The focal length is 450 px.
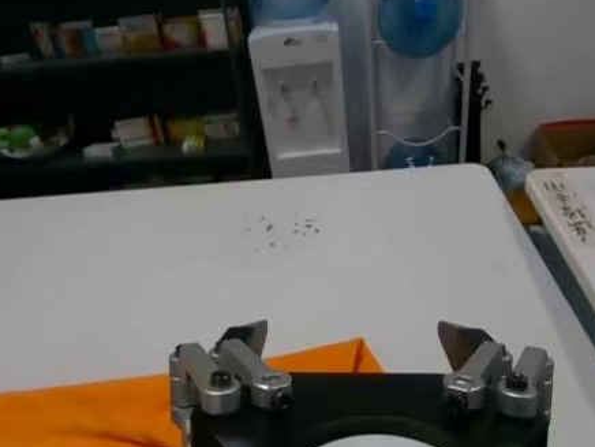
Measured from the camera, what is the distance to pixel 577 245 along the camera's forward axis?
43.8 centimetres

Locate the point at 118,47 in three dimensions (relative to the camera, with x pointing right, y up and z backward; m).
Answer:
(-0.694, 0.684, -1.791)

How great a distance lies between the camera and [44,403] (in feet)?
1.41

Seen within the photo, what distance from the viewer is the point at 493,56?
1.78m

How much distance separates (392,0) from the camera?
1383mm

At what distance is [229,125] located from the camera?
1.89 meters

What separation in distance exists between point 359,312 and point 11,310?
0.42 metres

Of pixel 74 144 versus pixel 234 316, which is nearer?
pixel 234 316

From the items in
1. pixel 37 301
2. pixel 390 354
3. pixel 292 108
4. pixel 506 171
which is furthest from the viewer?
pixel 506 171

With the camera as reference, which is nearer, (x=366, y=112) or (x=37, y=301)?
(x=37, y=301)

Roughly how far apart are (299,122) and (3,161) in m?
1.28

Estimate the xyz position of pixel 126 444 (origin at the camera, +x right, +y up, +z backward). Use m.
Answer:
(-0.141, -0.183, -0.379)

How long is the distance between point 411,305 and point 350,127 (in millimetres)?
1606

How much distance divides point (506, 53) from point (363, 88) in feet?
1.98

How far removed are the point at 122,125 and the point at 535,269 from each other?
1813 mm

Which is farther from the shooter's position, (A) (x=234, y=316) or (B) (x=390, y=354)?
(A) (x=234, y=316)

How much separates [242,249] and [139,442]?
10.77 inches

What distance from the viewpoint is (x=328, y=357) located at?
1.332ft

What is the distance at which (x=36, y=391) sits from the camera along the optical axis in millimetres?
443

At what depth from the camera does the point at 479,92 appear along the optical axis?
1731 mm

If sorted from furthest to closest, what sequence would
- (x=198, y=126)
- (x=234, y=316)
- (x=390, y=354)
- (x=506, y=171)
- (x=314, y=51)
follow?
(x=198, y=126), (x=506, y=171), (x=314, y=51), (x=234, y=316), (x=390, y=354)

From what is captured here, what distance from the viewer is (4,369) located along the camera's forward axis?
0.48m

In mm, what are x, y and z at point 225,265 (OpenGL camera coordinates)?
(-90, -54, -577)
